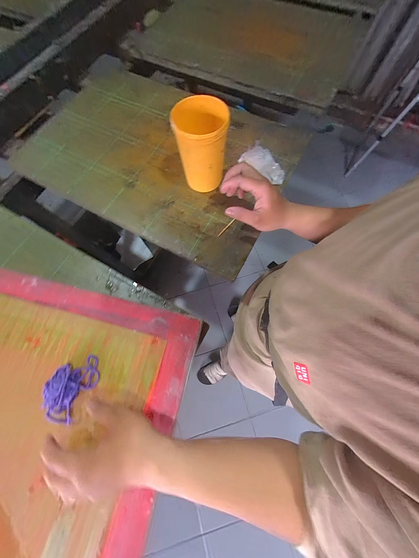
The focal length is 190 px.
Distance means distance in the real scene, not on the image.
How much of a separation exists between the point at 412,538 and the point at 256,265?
1244mm

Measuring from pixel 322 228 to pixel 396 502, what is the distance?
31.2cm

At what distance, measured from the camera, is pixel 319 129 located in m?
1.71

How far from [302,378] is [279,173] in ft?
1.22

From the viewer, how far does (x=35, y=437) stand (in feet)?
0.83

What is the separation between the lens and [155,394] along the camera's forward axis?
0.26 metres

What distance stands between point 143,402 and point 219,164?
0.41 m

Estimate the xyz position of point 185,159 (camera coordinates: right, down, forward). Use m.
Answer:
(-0.041, -0.204, 0.318)

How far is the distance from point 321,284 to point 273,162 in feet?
1.02

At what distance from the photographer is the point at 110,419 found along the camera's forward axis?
7.96 inches

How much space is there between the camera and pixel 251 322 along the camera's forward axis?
343 millimetres

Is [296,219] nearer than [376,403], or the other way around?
[376,403]

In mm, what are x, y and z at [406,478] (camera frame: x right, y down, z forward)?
(118, 120, 112)

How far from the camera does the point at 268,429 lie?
1058 mm

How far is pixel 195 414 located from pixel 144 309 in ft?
3.44

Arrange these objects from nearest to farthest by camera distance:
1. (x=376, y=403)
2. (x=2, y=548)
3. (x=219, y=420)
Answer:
(x=376, y=403), (x=2, y=548), (x=219, y=420)

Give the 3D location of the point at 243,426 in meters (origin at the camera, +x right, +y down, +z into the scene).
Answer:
(0.197, 0.845, 1.065)

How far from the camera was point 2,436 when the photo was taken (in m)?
0.25

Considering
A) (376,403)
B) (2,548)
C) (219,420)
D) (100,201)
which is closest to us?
(376,403)

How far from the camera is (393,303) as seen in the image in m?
0.14

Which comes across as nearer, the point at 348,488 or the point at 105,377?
the point at 348,488

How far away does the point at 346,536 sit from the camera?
0.14m

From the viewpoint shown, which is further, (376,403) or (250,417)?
(250,417)
